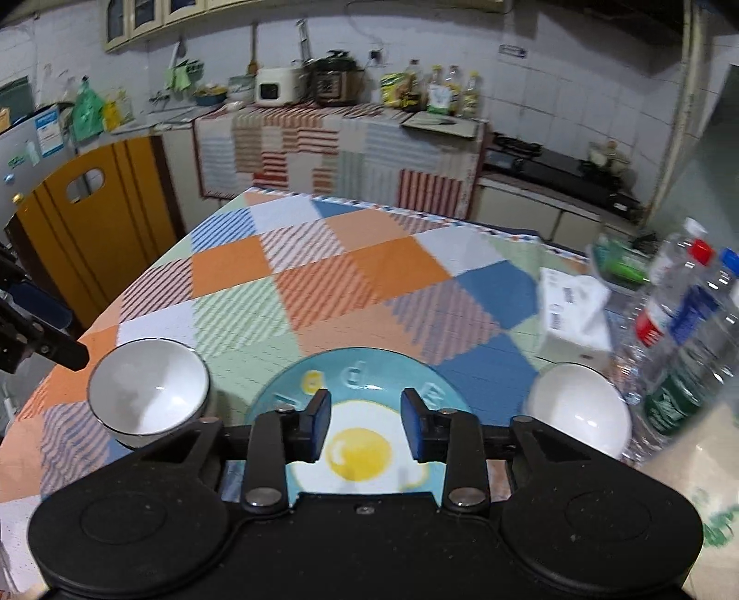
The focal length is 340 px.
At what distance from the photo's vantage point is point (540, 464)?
65 millimetres

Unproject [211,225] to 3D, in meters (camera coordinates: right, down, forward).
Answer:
(-0.295, -0.183, 0.599)

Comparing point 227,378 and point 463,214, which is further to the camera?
point 463,214

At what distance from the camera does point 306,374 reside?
0.324 meters

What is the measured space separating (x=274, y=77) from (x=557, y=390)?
1.654 m

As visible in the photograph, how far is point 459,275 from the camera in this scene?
50.6 centimetres

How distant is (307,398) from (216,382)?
4.76 inches

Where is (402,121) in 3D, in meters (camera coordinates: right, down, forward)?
(0.150, -0.784, 1.184)

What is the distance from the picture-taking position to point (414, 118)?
3.929 ft

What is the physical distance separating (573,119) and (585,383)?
1535 mm

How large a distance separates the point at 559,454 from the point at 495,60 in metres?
1.709

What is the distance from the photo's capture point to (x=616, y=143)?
116.0 centimetres

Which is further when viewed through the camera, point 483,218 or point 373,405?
point 483,218

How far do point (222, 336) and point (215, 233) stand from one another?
0.874 feet

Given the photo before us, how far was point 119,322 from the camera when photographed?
0.415 m

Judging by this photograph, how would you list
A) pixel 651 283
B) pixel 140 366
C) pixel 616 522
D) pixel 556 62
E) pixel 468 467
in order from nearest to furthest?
1. pixel 616 522
2. pixel 468 467
3. pixel 140 366
4. pixel 651 283
5. pixel 556 62

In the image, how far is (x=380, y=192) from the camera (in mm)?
1366

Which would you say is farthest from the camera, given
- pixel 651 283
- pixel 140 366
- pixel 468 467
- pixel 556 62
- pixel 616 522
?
pixel 556 62

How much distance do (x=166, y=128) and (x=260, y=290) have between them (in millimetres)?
1631

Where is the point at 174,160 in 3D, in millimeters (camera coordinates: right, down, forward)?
(-1039, -877, 1519)

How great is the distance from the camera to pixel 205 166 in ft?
4.936

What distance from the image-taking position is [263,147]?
1.358 m

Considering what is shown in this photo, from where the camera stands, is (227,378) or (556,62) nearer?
(227,378)
